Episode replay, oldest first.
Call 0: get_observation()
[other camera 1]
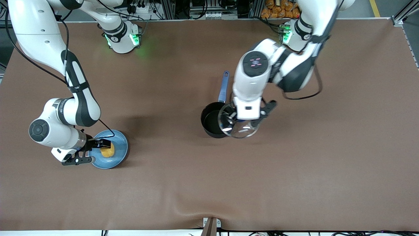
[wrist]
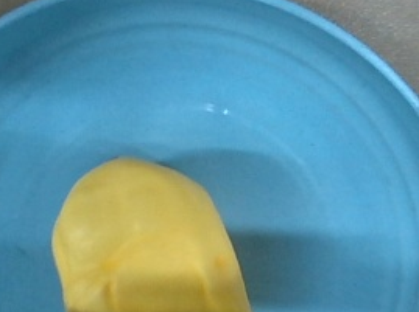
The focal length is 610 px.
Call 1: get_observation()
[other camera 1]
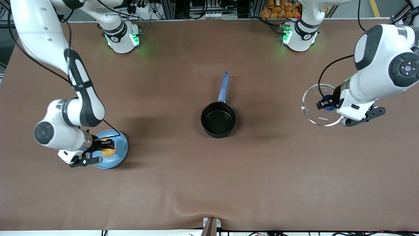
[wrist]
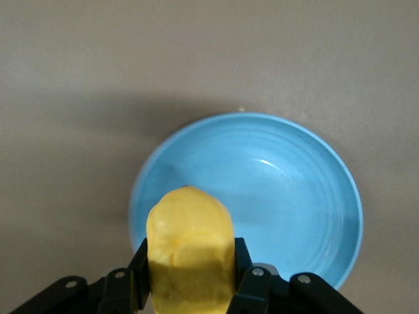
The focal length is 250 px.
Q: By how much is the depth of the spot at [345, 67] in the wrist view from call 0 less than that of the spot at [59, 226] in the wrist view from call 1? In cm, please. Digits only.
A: 8.0
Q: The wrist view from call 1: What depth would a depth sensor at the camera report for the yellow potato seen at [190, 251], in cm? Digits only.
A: 12.8
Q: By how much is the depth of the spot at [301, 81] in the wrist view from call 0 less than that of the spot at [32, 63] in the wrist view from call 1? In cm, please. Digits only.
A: 4.6
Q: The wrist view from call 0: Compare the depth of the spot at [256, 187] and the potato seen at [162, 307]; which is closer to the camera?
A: potato seen at [162, 307]
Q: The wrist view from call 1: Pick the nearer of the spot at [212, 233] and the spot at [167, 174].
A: spot at [212, 233]
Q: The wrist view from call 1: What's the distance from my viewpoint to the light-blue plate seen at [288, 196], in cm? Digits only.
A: 23.0
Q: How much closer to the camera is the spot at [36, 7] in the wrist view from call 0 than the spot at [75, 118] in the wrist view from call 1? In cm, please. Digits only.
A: 6.6
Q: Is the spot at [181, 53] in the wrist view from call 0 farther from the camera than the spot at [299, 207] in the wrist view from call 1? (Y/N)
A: N
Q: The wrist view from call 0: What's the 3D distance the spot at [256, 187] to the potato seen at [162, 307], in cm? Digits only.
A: 6.0
